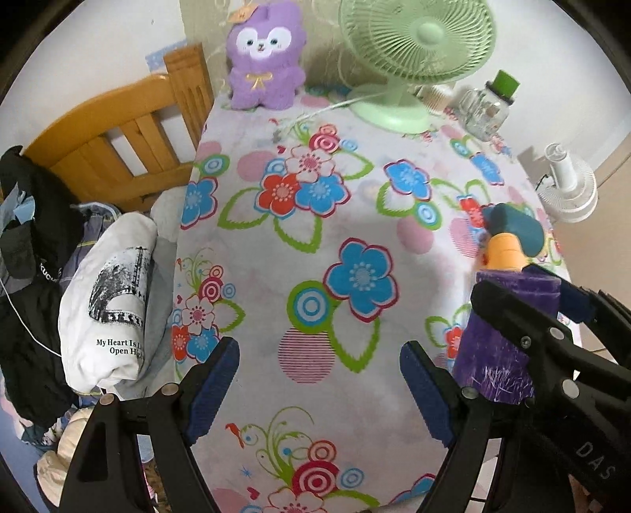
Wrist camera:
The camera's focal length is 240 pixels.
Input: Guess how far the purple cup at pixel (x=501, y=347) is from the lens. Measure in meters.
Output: 0.086 m.
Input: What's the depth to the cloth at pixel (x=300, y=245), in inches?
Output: 10.9 in.
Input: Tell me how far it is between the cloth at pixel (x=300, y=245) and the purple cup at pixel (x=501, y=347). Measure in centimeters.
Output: 22.9 cm.
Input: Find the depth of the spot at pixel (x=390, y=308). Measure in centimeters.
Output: 26.1 cm.
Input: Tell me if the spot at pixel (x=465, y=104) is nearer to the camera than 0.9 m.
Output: Yes.
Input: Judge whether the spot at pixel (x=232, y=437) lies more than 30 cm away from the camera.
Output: No.
